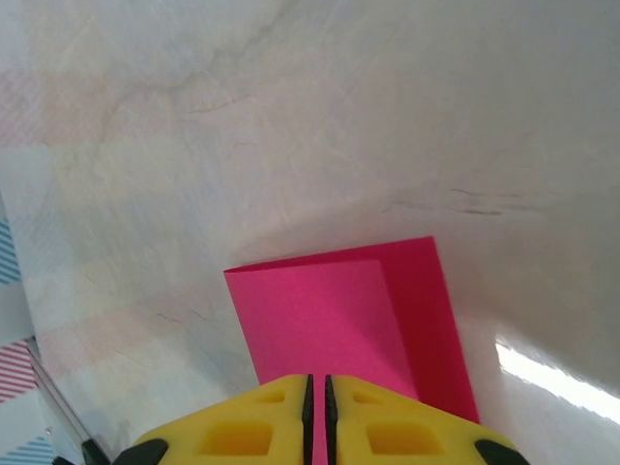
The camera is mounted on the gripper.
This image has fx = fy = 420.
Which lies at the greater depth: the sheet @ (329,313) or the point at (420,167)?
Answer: The farther one is the sheet @ (329,313).
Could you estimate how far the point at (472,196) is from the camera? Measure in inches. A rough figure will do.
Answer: I'd say 4 in.
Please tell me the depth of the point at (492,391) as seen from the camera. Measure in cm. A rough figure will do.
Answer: It's roughly 11 cm from the lens.
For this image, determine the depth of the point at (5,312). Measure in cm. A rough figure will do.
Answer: About 54 cm from the camera.
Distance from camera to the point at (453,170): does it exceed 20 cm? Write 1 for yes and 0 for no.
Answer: 0
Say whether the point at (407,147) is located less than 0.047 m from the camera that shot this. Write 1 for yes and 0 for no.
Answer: 0
